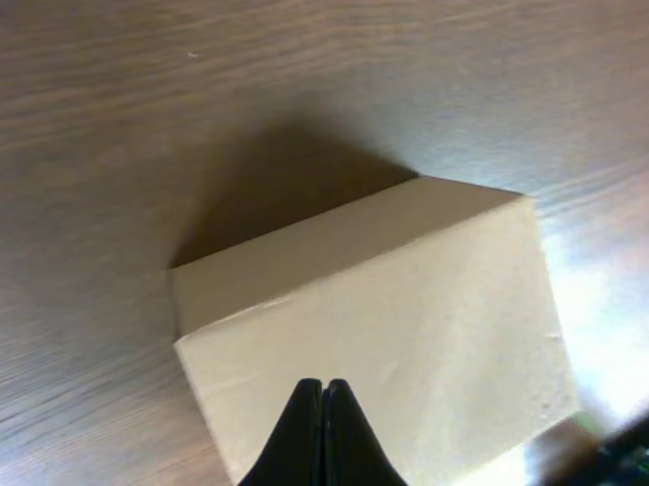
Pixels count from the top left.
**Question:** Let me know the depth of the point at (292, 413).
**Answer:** Approximately 7.6 centimeters.

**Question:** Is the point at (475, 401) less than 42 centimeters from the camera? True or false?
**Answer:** true

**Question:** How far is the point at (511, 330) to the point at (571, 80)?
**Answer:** Just about 23.3 centimeters.

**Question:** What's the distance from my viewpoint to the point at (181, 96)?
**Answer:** That's 25.7 centimeters.

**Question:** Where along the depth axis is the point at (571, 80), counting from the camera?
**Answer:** About 35.0 centimeters.

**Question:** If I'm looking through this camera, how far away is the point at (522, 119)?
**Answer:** It's about 34.3 centimeters away.

